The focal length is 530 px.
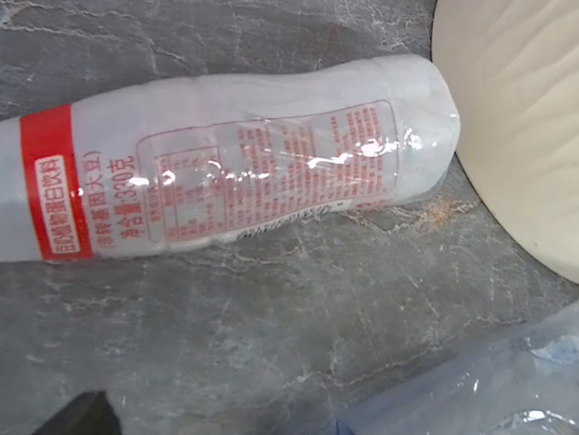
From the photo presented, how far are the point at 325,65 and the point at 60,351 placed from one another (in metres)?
0.152

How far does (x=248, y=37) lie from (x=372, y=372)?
148 mm

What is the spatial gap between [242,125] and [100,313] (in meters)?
0.082

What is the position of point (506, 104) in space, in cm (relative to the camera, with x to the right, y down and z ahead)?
(9.6, -4.6, 22.0)

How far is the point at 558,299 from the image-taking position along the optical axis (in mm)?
273

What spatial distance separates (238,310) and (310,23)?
0.426ft

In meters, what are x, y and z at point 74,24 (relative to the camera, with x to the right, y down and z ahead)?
(-0.085, -0.074, 0.220)

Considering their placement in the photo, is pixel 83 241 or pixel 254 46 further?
pixel 254 46

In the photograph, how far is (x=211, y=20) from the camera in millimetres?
239

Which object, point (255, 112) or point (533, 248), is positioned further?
point (533, 248)

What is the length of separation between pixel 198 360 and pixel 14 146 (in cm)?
9.4

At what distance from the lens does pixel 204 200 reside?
0.175 m

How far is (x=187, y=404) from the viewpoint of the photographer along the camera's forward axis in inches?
8.28

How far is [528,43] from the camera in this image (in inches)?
7.79

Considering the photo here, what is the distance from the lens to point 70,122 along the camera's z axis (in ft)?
0.554

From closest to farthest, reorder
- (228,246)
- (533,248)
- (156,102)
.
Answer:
(156,102) → (228,246) → (533,248)

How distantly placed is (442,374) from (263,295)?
2.93 inches

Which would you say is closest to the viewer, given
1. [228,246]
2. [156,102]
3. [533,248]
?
[156,102]

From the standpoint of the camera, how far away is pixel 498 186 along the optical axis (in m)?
0.249

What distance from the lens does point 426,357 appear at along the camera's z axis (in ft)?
0.797

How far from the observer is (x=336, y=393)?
0.228 metres

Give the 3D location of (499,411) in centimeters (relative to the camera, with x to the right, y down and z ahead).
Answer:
(7.5, 6.3, 19.3)
